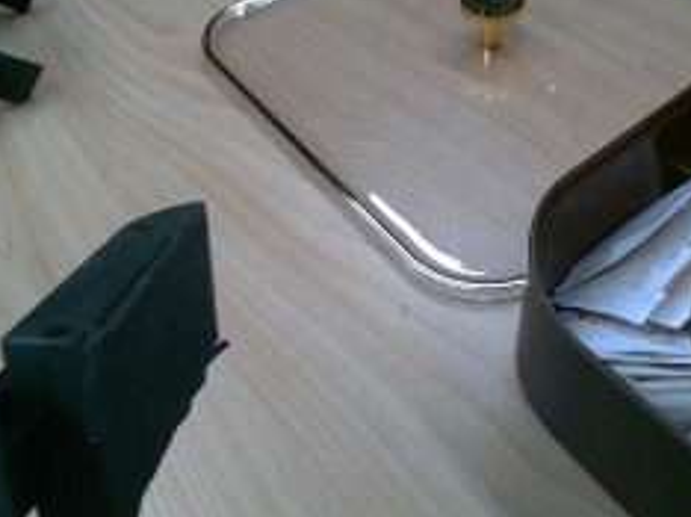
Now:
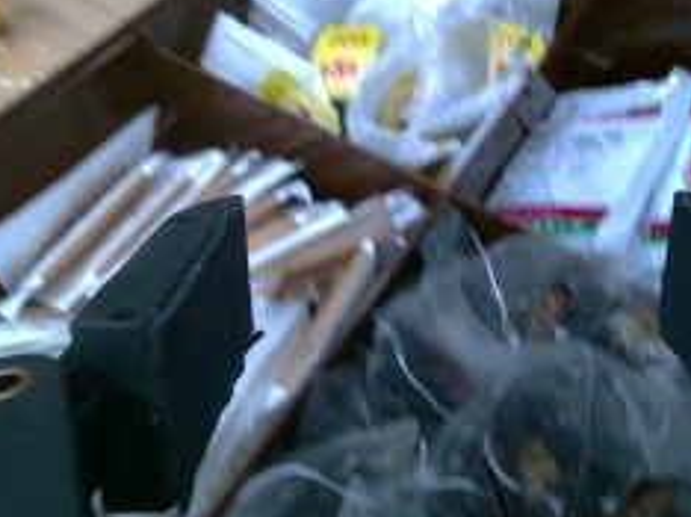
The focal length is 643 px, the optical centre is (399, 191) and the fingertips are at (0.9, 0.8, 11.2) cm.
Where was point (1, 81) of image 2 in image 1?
[499, 91]
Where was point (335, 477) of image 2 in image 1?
out of view
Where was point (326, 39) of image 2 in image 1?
out of view
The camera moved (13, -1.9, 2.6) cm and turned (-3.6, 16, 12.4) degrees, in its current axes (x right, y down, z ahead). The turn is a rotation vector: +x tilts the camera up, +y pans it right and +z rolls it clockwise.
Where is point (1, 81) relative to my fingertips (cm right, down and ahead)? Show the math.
Match in image 1: (499, 91)
Lens distortion: small
Without the rotation = (499, 91) rotated by (3.6, -16, -12.4) degrees = (291, 49)
Shift in x = 291 − 1 = 290 px
Pixels from centre = 291 − 399 = -108 px
Depth = (focal length × move right − pixels from centre × move ahead) / shift = (643 × 13 − (-108) × 2.6) / 290 = (8359 − (-280.8)) / 290 = 8639.8 / 290 = 29.8 cm
Right of the camera ≈ -18.6 cm
Down from the camera ≈ -5.1 cm
From the fingertips = (right, down, depth) − fingertips = (-18.6, -5.1, 29.8) − (0.9, 0.8, 11.2) = (-19.5, -5.9, 18.6) cm
Between the fingers? no
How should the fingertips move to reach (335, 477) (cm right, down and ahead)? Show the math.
Match in image 1: out of view, so can't triangulate
Depth by eye ≈ 14.2 cm
Right of the camera = (x − centre x) × depth / focal length = (335 − 399) × 14.2 / 643 = -1.4 cm
Down from the camera = (y − centre y) × depth / focal length = (477 − 191) × 14.2 / 643 = 6.3 cm
From the fingertips = (right, down, depth) − fingertips = (-1.4, 6.3, 14.2) − (0.9, 0.8, 11.2) = (-2.3, 5.5, 3.0) cm
Between the fingers? no
